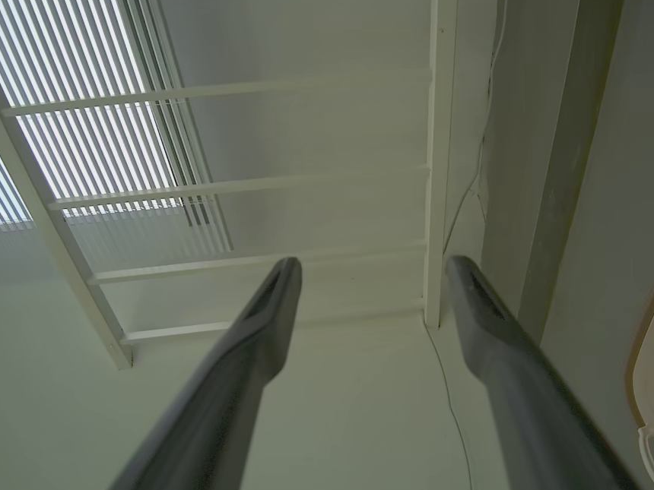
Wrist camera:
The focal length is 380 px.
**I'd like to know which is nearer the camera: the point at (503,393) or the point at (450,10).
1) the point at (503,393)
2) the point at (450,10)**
1

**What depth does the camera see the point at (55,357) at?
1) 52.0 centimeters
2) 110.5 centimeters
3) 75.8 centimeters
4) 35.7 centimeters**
2

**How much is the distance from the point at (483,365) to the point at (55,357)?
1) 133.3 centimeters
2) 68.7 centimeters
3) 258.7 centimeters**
1

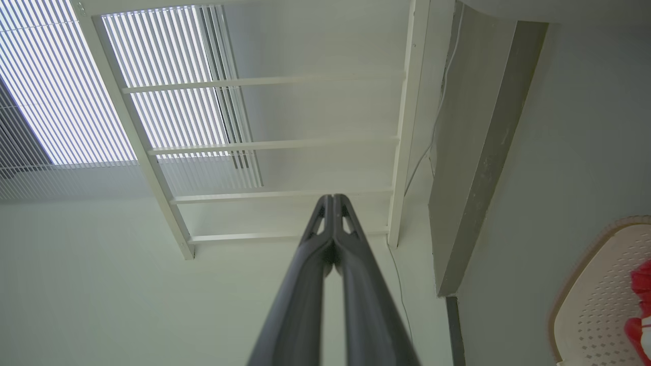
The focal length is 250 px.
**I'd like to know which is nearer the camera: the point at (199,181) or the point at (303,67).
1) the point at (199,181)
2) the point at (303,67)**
2

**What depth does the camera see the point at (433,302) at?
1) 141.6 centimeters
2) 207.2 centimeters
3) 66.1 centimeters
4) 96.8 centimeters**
4

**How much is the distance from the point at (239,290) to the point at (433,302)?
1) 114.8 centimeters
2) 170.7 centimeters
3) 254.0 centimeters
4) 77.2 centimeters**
4

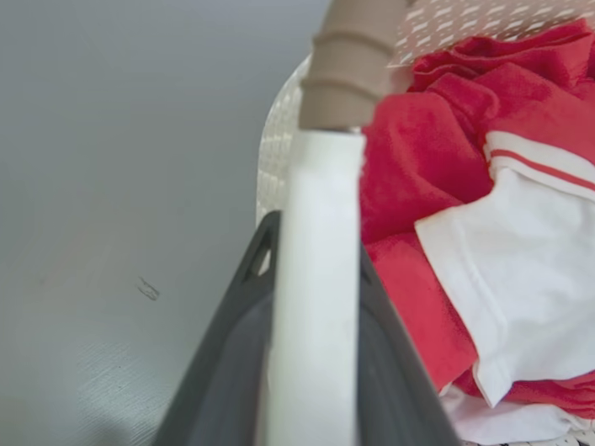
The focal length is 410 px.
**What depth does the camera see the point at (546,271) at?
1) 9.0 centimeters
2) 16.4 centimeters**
2

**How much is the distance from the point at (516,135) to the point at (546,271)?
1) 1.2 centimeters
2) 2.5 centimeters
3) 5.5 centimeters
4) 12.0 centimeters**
3

